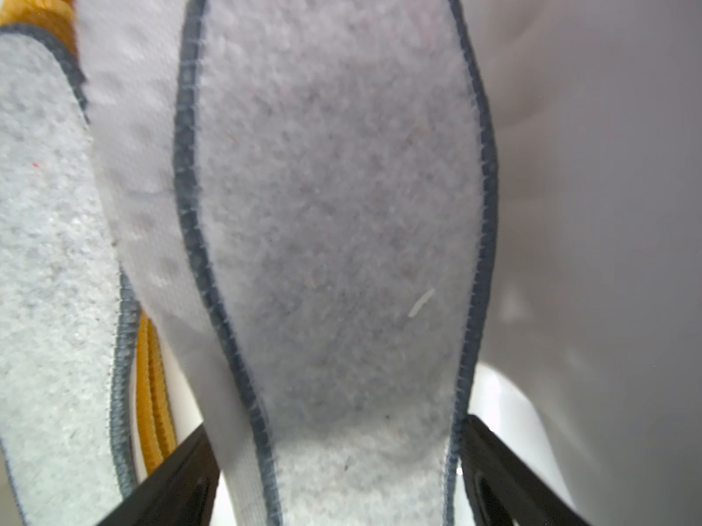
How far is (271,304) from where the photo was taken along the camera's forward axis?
0.242ft

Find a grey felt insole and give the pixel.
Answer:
(321, 227)

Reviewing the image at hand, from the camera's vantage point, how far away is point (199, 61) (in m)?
0.061

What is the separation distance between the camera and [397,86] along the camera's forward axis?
6.9cm

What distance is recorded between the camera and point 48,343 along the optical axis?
10.3 centimetres

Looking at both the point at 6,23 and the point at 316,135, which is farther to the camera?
the point at 6,23

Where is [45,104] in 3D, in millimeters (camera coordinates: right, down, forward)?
(-99, -48, 91)

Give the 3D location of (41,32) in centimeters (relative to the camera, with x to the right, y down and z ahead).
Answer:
(-10.1, -7.0, 9.1)

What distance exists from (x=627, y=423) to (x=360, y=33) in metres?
0.150

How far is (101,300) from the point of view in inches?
3.87

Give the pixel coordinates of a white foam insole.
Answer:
(131, 137)

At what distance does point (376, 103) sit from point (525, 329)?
0.095 m

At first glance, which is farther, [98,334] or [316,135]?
[98,334]

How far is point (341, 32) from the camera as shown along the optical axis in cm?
6.4

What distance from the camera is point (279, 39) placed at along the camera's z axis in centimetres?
6.3

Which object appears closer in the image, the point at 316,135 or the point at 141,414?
the point at 316,135

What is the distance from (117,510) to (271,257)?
0.060 meters

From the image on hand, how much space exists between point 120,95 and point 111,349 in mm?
81

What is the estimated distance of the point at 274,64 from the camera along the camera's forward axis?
63mm
